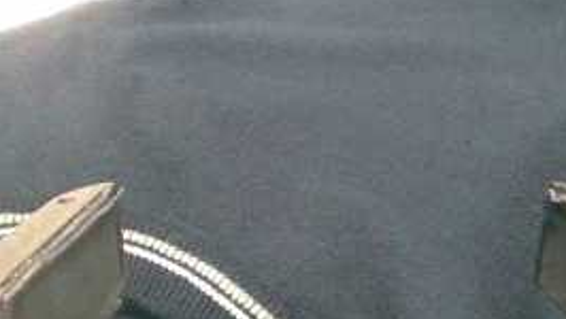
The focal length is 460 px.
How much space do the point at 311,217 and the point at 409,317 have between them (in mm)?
47

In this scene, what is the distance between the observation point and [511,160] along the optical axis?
0.658 ft

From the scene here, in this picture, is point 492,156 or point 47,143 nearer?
point 47,143

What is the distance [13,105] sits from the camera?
0.581ft

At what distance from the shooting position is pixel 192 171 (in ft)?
0.558

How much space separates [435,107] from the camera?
0.215 meters

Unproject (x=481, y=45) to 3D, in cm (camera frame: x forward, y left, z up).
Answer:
(25.3, -10.8, 6.2)

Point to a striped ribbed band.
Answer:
[254,311]

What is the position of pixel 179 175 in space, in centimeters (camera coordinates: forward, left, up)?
(16.8, 3.8, -0.6)

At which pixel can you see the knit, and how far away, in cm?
(339,164), 18.4 cm

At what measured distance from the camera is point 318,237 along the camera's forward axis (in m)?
0.161

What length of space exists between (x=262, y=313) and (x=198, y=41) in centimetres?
13.4

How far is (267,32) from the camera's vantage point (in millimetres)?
225

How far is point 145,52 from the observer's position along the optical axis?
20.3 centimetres

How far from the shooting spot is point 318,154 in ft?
0.609

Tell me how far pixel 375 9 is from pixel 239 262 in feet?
0.559

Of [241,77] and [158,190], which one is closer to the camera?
[158,190]

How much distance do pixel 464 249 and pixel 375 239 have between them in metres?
0.035
